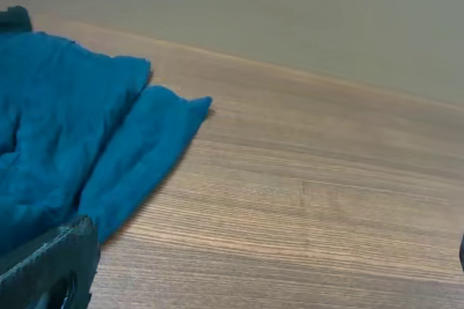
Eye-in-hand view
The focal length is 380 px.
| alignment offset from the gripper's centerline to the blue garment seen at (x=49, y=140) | left 19.4 centimeters, down 9.2 centimeters |
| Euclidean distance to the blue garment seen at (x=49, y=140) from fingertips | 28.7 centimeters |
